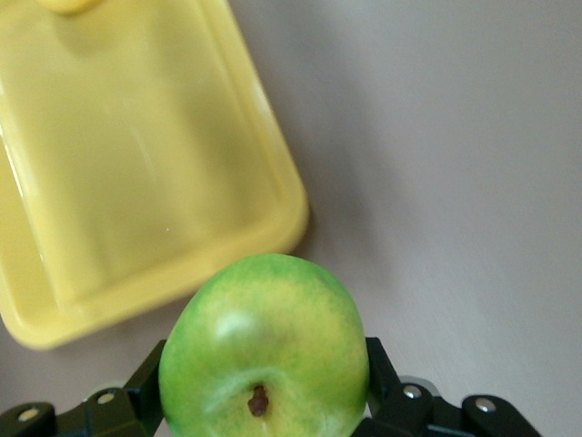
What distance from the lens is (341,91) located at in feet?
0.827

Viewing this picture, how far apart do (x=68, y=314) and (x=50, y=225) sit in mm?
87

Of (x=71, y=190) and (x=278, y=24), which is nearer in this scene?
(x=278, y=24)

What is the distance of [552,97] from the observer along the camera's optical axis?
0.223m

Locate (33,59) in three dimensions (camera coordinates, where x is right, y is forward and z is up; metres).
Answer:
(-0.234, 0.313, 0.144)

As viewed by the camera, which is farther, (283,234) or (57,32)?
(57,32)

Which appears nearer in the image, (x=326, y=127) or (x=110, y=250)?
(x=326, y=127)

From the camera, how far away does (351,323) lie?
0.405 feet

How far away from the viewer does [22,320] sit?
272 millimetres

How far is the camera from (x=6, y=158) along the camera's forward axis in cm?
31.1

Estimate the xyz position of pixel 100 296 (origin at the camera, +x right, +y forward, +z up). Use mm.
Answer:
(-159, 289, -63)

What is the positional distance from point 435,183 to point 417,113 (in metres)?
0.050

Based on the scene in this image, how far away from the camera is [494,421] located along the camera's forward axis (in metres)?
0.092

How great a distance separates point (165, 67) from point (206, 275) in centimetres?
17.3

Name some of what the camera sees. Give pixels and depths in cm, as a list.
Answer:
- tray [137,182]: 28.4 cm
- apple [265,356]: 11.0 cm

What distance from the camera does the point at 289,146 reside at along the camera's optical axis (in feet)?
0.849

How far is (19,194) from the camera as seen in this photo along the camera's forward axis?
0.308 metres

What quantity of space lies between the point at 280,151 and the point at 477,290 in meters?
0.159
